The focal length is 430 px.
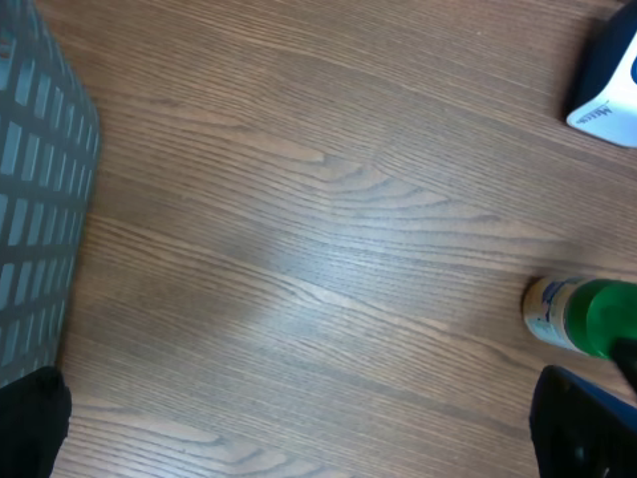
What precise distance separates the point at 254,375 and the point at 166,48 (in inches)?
12.54

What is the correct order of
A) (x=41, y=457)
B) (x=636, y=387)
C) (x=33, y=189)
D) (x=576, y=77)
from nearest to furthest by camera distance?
(x=41, y=457) < (x=33, y=189) < (x=636, y=387) < (x=576, y=77)

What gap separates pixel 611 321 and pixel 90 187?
1.458 feet

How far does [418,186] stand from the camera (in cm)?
43.2

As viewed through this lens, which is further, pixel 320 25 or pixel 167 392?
pixel 320 25

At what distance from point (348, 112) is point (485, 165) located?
147 mm

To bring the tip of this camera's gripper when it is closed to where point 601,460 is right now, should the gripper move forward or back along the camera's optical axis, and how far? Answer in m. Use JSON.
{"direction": "back", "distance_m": 0.025}

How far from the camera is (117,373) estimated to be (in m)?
0.379

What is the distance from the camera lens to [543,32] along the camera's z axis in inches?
18.06

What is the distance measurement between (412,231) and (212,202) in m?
0.194

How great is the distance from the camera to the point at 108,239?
0.381 m

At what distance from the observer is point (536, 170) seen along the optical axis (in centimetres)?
45.3

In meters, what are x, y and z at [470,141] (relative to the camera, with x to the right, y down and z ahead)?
(0.150, -0.097, 0.442)

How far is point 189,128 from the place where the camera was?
15.60 inches

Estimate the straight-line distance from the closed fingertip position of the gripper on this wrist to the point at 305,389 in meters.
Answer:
0.331

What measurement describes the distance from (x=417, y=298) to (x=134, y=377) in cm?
27.7

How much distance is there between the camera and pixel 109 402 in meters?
0.377

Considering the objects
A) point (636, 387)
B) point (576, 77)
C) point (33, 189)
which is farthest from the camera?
point (576, 77)

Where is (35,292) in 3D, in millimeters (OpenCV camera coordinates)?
(-188, 36, 268)

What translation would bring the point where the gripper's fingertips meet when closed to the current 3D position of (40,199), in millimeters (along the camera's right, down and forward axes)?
(-159, -58, 151)

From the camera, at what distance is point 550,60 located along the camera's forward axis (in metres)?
0.459

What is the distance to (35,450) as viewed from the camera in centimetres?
8.0

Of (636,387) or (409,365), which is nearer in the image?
(636,387)

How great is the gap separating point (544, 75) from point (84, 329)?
0.515m

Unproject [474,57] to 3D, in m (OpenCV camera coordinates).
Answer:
(0.155, -0.182, 0.446)

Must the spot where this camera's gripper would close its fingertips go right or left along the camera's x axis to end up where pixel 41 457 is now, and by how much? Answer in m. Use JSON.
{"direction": "left", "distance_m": 0.046}
